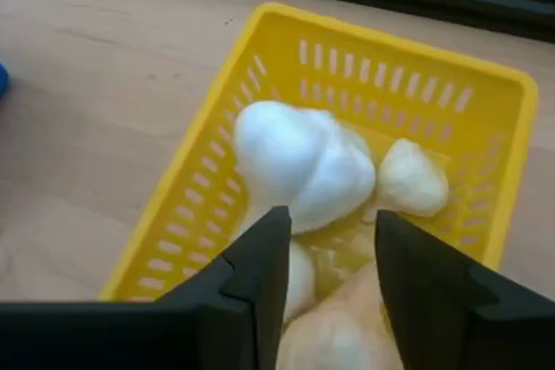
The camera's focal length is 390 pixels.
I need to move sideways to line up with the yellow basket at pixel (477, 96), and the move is 5.8 cm to the right.
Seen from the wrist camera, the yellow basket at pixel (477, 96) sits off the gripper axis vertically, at 2.5 cm up.
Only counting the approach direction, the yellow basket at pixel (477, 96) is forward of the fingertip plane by 5.2 cm.
